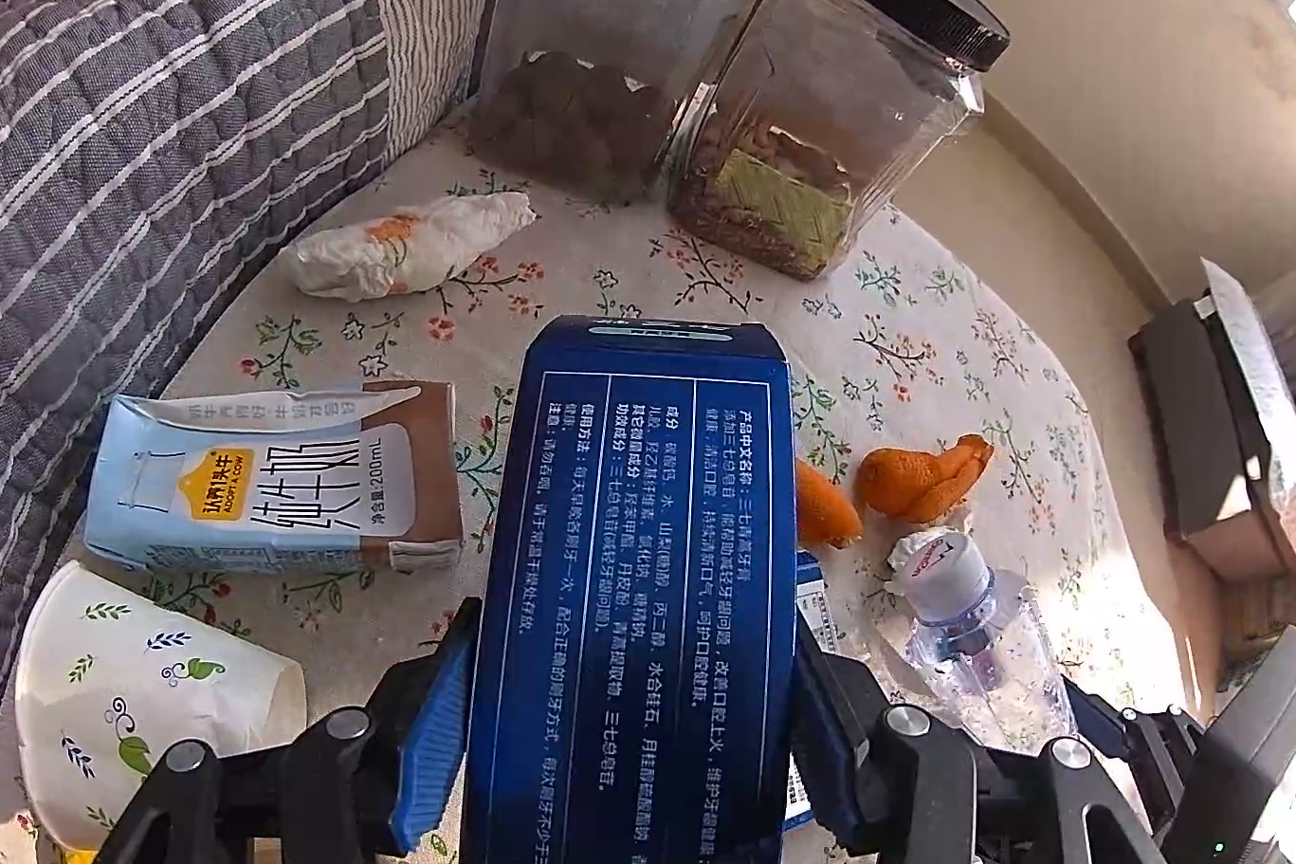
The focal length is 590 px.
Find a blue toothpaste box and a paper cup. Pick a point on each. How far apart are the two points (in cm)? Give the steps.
Blue toothpaste box: at (626, 773), depth ~ 9.0 cm
Paper cup: at (167, 661), depth ~ 10.5 cm
Difference in the image plane ~ 11.4 cm
Depth difference = 10.5 - 9.0 = 1.5 cm
Straight-line distance = sqrt(difference in the image plane**2 + depth difference**2) = sqrt(11.4**2 + 1.5**2) = 11.5 cm
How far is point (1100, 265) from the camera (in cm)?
116.8
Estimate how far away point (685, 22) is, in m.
0.174
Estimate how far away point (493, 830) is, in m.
0.088
